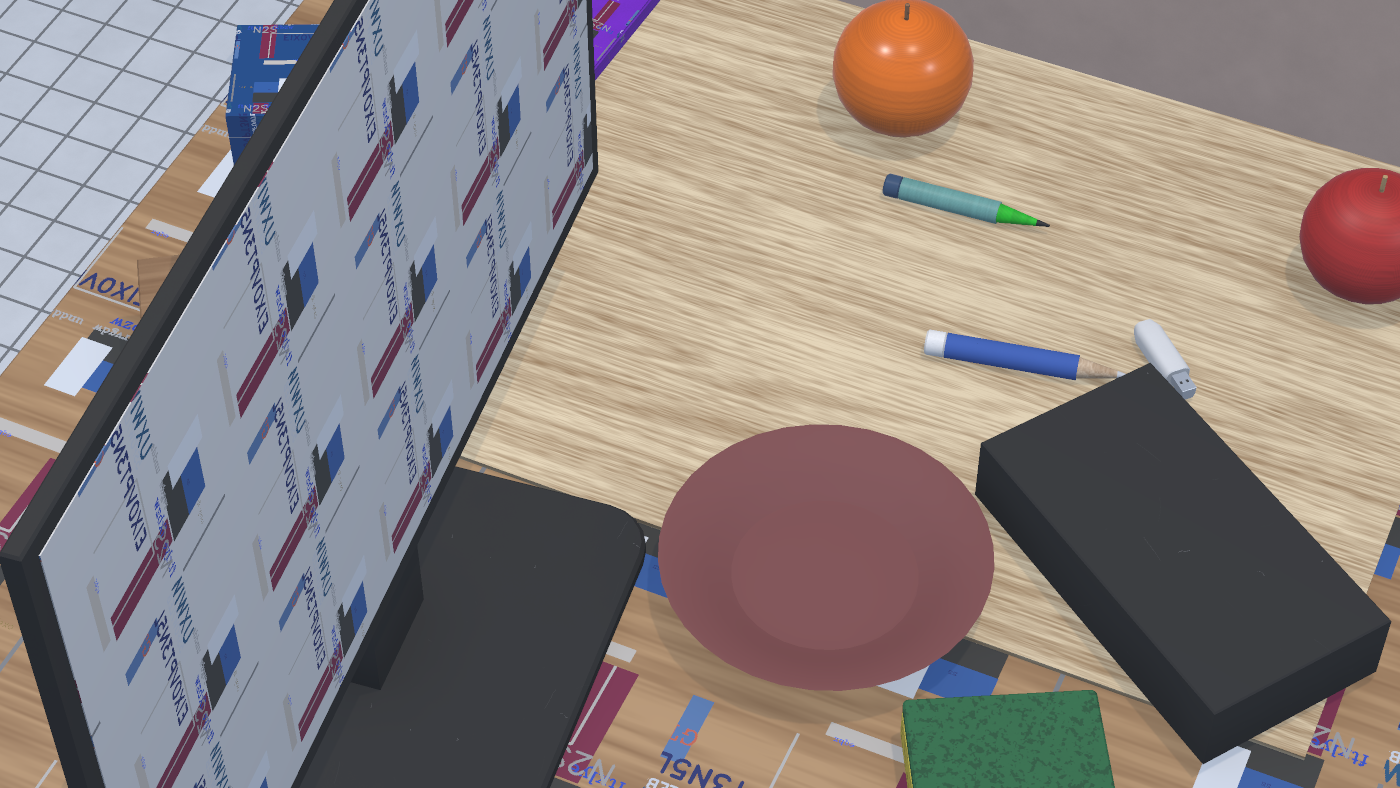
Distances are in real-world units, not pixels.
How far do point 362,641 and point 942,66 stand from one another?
48.4 centimetres

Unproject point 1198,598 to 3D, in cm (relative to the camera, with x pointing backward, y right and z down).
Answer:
(-131.5, 22.9, 9.4)

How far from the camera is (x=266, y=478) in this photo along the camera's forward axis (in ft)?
3.54

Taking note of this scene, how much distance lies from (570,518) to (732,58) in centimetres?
34.6

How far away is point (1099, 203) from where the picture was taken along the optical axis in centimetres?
154.0

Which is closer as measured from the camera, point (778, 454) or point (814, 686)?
point (814, 686)

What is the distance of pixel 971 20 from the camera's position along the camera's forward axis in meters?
1.99

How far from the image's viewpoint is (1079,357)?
57.10 inches

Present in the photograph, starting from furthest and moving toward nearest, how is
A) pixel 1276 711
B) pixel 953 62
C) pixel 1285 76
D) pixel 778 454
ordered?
pixel 1285 76 → pixel 953 62 → pixel 778 454 → pixel 1276 711

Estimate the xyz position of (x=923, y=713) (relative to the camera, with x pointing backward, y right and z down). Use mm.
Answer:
(-1296, 101, 145)

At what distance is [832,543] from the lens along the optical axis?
1.38 meters

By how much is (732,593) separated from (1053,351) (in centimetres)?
22.1

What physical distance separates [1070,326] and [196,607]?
0.59 meters

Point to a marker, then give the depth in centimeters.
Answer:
(1014, 356), 145.2 centimeters

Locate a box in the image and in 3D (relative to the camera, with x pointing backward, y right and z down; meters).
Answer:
[1180, 561], at (-1.329, 0.223, 0.078)

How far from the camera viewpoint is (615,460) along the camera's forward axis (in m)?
1.42

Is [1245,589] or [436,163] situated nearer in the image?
[436,163]

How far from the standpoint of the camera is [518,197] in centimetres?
131.7

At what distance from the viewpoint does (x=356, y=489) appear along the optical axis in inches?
46.70
